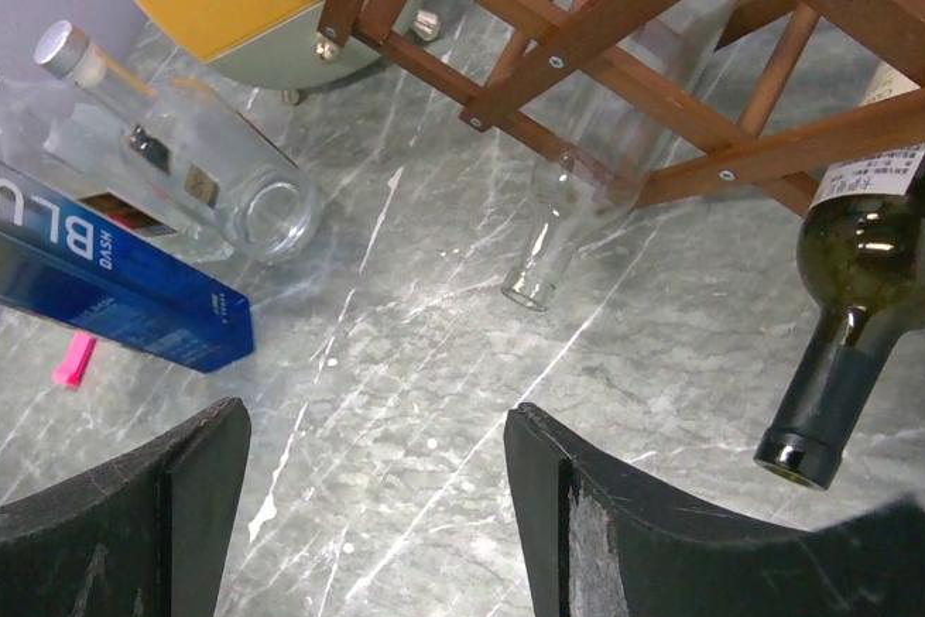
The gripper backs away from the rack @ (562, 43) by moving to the left.
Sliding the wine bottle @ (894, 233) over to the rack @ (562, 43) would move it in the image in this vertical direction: up.
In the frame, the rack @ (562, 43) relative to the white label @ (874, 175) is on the left.
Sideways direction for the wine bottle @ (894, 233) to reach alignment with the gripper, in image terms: left.
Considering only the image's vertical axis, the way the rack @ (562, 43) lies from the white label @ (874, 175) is up.
